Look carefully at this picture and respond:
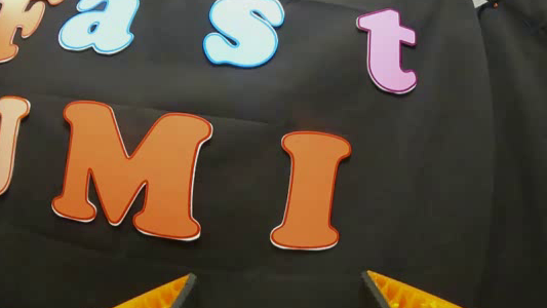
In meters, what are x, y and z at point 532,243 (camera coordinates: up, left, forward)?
(-0.249, -0.644, 0.631)

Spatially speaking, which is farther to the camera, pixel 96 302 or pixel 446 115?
pixel 446 115

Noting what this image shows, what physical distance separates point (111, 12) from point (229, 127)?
0.443 metres

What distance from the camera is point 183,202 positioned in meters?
0.638

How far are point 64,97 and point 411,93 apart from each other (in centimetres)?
80.4

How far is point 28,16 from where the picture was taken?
65.3cm

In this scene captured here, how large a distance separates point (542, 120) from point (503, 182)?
0.219 meters

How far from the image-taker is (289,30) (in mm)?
739

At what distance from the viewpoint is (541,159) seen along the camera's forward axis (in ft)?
2.177

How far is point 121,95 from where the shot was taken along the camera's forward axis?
65.2cm

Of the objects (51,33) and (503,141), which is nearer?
(51,33)

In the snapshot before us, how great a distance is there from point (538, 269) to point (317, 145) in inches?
25.95

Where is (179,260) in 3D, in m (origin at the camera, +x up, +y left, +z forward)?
(-0.241, 0.188, 0.629)

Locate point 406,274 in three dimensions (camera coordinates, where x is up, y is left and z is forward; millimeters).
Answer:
(-313, -309, 692)

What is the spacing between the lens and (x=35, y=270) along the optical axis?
1.908 feet

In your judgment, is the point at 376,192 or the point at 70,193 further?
the point at 376,192

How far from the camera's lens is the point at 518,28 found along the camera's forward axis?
2.507 ft

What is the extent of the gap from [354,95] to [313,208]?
0.296 meters

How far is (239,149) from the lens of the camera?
671 millimetres

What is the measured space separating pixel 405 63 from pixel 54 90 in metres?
0.840

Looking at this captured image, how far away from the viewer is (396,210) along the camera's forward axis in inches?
27.94
